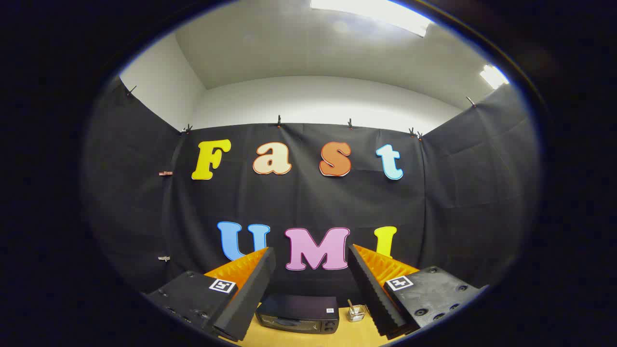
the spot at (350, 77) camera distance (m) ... 1.6
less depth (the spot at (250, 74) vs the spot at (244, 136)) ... spot at (244, 136)
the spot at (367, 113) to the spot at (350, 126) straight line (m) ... 0.7
